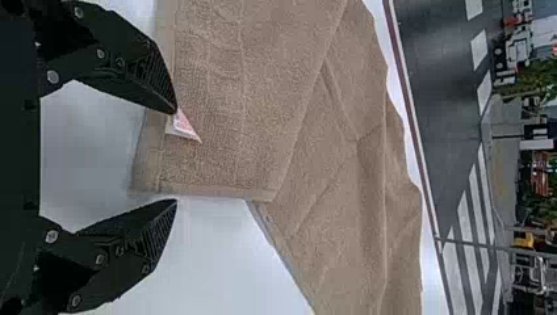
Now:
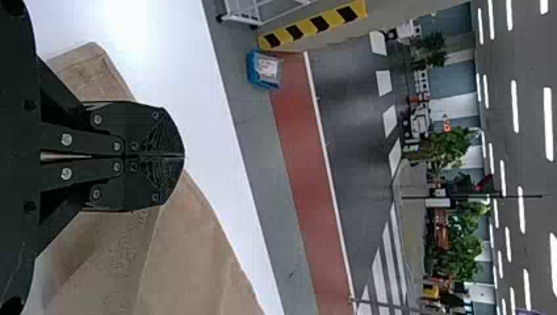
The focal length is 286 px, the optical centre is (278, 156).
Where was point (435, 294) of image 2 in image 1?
[529, 243]
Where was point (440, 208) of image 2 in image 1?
[540, 150]
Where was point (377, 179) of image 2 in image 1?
[464, 117]
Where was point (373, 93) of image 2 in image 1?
[460, 17]
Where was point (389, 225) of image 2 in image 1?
[476, 167]
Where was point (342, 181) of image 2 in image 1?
[426, 117]
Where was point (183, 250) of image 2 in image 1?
[355, 101]
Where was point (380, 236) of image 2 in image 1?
[466, 179]
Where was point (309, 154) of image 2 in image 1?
hidden
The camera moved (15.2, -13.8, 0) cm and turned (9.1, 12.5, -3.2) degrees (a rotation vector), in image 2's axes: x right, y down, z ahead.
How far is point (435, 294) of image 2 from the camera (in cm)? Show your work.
In image 1: (529, 243)
Lens distortion: small
With the camera's turn undone = (529, 243) rotated by (-9.1, -12.5, 3.2) degrees = (440, 290)
Shift in x = 440 - 435 = 5 px, too small to triangulate
Depth ≈ 740.7 cm
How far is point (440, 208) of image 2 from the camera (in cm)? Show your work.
In image 1: (540, 150)
Lens distortion: small
With the camera's turn undone = (540, 150) rotated by (-9.1, -12.5, 3.2) degrees = (444, 204)
Shift in x = 444 - 440 = 4 px, too small to triangulate
Depth ≈ 1058.1 cm
